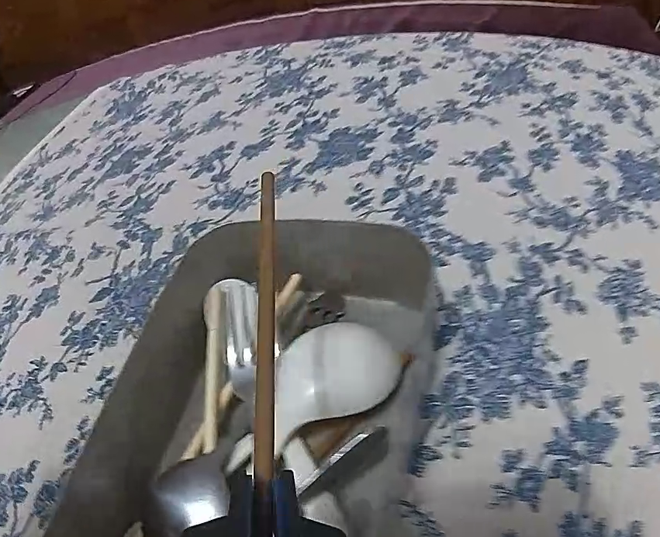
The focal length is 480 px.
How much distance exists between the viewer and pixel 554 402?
19.8 centimetres

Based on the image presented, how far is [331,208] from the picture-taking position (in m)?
0.322

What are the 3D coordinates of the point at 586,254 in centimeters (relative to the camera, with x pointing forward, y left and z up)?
(25.4, -15.1, 1.5)

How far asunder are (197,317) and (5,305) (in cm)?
22.9

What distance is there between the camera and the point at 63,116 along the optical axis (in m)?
0.662

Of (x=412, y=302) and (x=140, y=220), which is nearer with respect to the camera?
(x=412, y=302)

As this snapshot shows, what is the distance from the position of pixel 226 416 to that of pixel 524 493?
0.139 metres

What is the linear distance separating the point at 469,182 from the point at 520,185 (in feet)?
0.114

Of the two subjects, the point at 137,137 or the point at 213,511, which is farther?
the point at 137,137

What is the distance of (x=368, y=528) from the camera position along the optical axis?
6.87 inches

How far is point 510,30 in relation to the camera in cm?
79.5

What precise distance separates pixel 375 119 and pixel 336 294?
0.656ft

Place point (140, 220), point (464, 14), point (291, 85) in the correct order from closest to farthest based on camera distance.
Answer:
point (140, 220) → point (291, 85) → point (464, 14)

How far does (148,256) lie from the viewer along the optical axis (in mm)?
333

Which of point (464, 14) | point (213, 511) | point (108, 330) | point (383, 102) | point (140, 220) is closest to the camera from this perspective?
point (213, 511)

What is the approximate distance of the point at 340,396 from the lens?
197mm

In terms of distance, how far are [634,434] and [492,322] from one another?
9.2 cm

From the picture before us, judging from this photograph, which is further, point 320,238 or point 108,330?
point 108,330

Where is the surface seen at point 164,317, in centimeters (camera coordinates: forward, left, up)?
(21.8, 7.9, -2.2)

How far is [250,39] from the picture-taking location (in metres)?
1.015

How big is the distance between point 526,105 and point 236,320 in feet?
1.024

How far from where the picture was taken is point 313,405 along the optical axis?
19.6cm

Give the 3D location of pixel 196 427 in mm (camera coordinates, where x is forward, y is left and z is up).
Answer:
(222, 66, -79)
